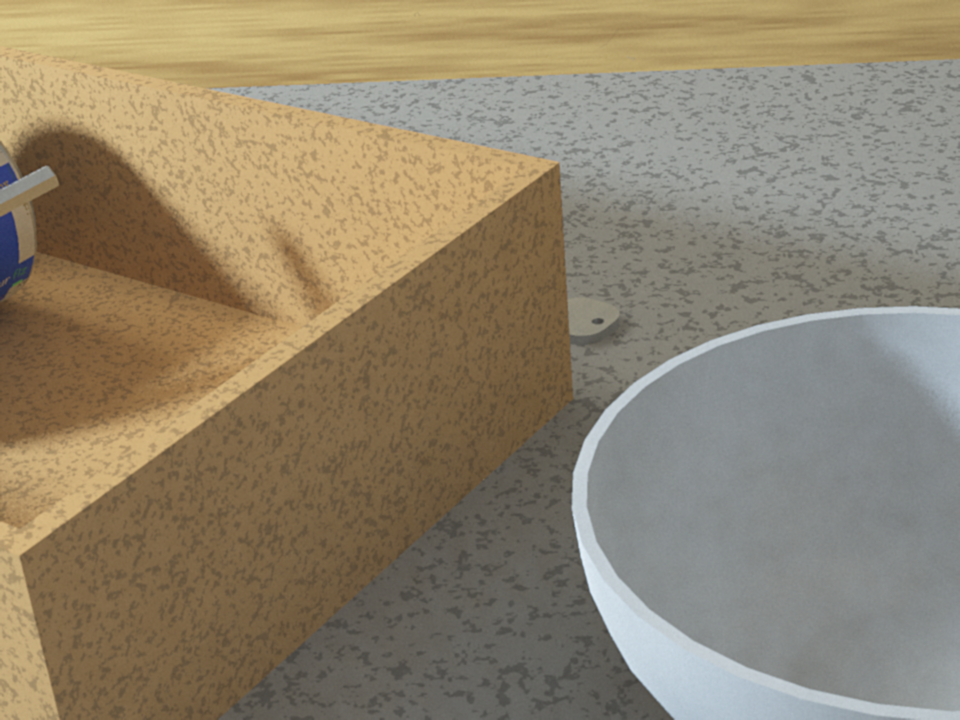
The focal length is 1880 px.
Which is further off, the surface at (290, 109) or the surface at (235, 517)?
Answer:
the surface at (290, 109)
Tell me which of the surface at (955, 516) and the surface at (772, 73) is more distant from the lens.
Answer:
the surface at (772, 73)
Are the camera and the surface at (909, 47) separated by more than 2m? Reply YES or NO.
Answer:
NO
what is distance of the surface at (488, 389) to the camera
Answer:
around 0.503m
